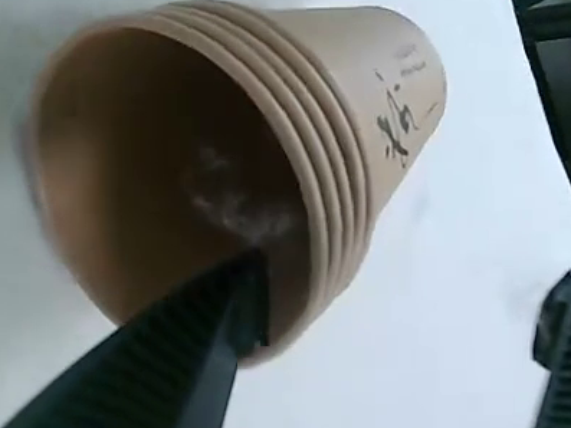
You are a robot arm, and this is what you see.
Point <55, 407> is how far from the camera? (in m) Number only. 0.091
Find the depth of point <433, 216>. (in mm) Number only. 333
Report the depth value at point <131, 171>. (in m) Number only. 0.163
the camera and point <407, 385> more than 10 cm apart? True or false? true
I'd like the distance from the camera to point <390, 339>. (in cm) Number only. 30.0
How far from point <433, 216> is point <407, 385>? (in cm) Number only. 8.3
